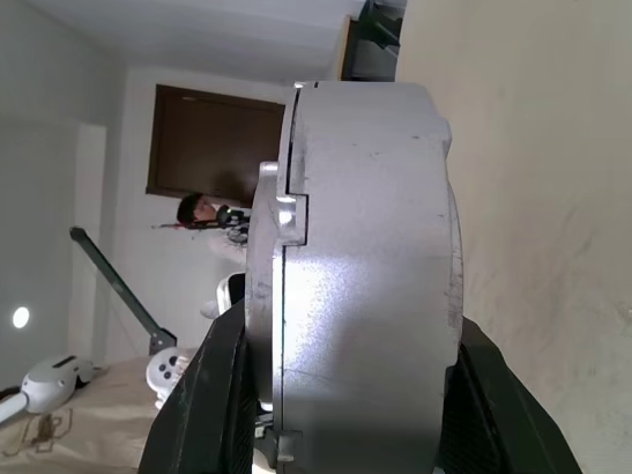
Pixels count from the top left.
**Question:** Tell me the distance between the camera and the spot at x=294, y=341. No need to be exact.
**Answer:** 0.07 metres

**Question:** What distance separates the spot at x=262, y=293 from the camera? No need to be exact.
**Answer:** 0.08 metres

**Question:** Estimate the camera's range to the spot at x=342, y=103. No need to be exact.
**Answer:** 0.09 metres

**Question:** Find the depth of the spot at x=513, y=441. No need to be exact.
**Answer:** 0.06 metres

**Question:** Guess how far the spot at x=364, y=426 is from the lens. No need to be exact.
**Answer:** 0.07 metres

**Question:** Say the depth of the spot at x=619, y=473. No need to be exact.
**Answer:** 0.18 metres

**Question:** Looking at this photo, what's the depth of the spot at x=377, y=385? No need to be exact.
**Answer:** 0.07 metres

